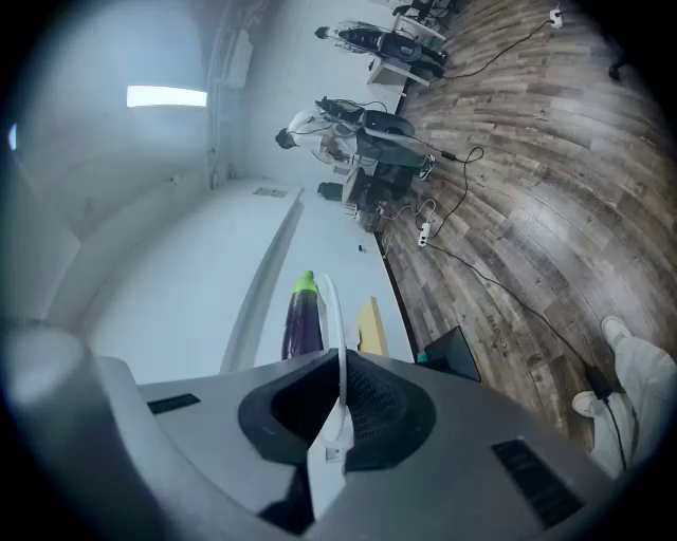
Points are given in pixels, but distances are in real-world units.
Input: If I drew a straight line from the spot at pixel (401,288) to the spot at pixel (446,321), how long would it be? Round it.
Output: 72 cm
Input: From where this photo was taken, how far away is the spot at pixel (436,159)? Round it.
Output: 135 cm
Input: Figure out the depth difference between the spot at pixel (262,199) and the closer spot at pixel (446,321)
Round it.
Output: 125 cm
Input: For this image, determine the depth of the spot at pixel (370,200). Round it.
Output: 249 cm
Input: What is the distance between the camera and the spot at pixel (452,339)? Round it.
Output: 94 cm
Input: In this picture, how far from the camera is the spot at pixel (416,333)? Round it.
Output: 137 cm
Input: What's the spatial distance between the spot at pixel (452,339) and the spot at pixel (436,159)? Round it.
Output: 174 cm
